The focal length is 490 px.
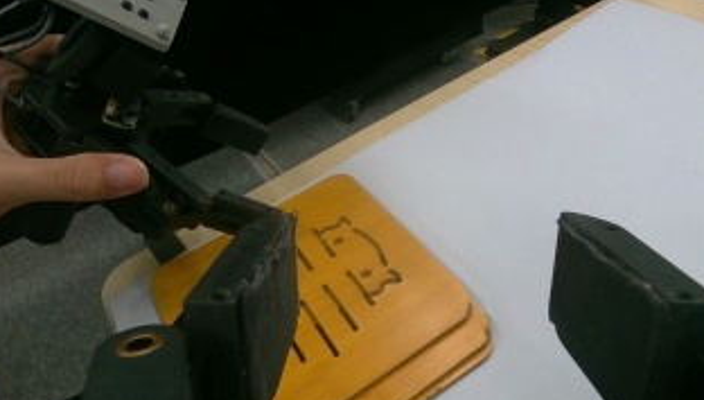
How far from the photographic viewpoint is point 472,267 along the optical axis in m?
0.275

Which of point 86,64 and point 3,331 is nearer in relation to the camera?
point 86,64

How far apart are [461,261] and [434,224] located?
0.033m

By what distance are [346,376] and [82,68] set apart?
0.612 feet

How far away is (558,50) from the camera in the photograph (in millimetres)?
413

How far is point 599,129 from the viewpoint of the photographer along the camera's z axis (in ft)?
1.097

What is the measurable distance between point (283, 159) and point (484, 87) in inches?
40.66

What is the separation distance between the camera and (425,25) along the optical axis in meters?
1.463

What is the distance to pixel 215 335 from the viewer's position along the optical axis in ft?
0.227

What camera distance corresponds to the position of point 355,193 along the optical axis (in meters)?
0.324

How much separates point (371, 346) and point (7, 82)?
0.694ft

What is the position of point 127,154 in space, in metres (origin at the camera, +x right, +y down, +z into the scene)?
(-0.099, -0.020, 0.223)

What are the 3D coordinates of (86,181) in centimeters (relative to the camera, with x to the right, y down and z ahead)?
(-11.3, -0.8, 21.6)

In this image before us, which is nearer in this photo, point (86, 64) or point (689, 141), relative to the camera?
point (86, 64)

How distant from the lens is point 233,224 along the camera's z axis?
0.270 meters

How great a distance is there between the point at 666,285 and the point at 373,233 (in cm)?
23.2

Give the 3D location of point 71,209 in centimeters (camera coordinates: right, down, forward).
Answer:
(-16.6, 0.6, 29.9)

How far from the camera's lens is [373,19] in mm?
1354

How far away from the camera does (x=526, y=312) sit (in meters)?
0.247

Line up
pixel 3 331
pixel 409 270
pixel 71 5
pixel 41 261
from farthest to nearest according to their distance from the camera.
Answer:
pixel 41 261 > pixel 3 331 > pixel 409 270 > pixel 71 5

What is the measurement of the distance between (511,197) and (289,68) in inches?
43.36

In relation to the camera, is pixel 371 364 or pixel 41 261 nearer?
pixel 371 364

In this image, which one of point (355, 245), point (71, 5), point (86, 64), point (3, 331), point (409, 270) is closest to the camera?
point (71, 5)
